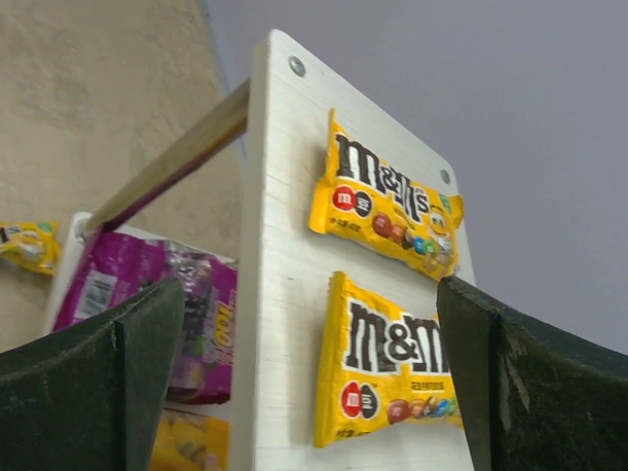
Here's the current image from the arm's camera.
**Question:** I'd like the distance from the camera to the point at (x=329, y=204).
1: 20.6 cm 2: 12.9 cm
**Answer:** 1: 20.6 cm

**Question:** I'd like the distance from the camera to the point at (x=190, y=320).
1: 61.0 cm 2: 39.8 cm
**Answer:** 2: 39.8 cm

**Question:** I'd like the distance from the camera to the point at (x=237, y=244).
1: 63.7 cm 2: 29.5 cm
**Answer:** 1: 63.7 cm

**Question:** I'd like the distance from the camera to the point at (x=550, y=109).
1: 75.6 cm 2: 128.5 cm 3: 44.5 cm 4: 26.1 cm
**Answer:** 3: 44.5 cm

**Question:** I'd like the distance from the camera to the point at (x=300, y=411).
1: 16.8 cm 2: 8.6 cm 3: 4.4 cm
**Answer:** 1: 16.8 cm

